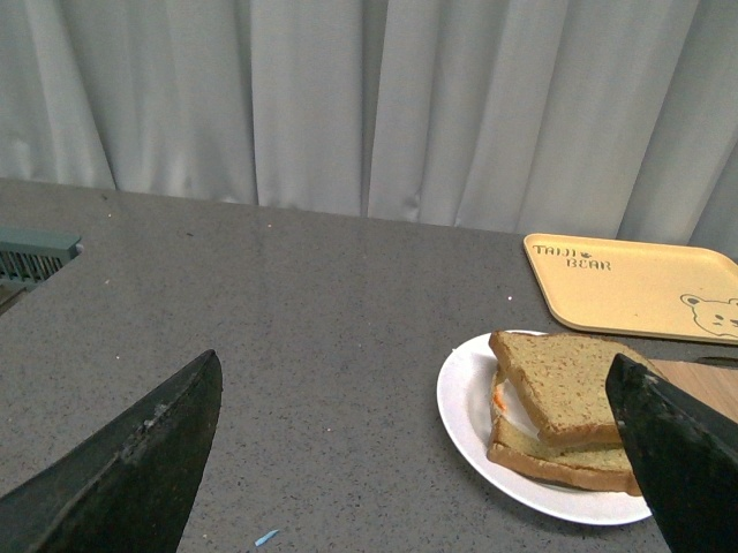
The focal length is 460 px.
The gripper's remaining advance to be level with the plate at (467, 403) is 0.220 m.
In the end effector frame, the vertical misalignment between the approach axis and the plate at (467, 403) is 0.230 m down.
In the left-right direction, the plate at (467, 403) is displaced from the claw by 0.078 m to the right.
